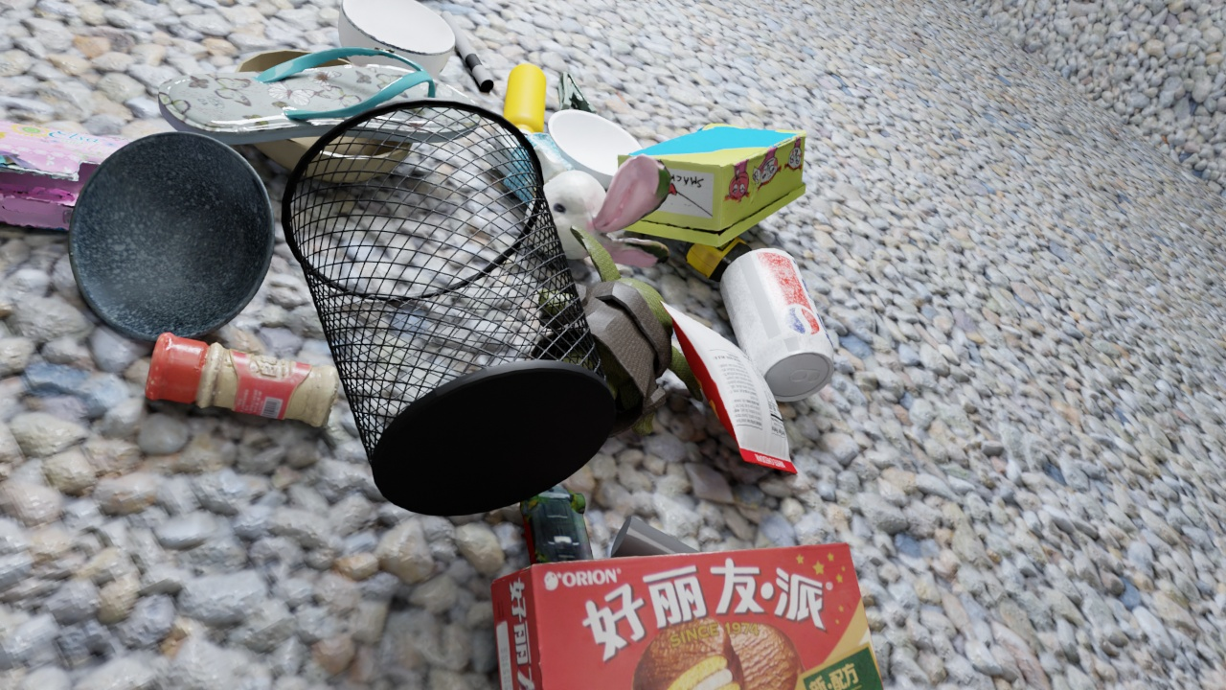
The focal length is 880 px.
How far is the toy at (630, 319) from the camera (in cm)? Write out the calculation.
Edge pixels: (590, 233), (640, 434)
True size ≈ 16.2 cm
Size in pixels = √((640 − 590)² + (434 − 233)²) = 207 px
Distance = focal length × true size / size in pixels = 880 × 16.2 / 207 = 68.9 cm
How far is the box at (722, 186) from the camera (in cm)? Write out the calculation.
Edge pixels: (617, 161), (803, 161)
True size ≈ 19.3 cm
Size in pixels = 803 − 617 = 186 px
Distance = focal length × true size / size in pixels = 880 × 19.3 / 186 = 91.3 cm
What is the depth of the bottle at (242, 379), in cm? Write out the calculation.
Edge pixels: (150, 362), (336, 398)
True size ≈ 11.9 cm
Size in pixels = √((336 − 150)² + (398 − 362)²) = 189 px
Distance = focal length × true size / size in pixels = 880 × 11.9 / 189 = 55.4 cm
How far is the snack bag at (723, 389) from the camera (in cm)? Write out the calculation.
Edge pixels: (691, 318), (786, 472)
True size ≈ 14.7 cm
Size in pixels = √((786 − 691)² + (472 − 318)²) = 181 px
Distance = focal length × true size / size in pixels = 880 × 14.7 / 181 = 71.5 cm
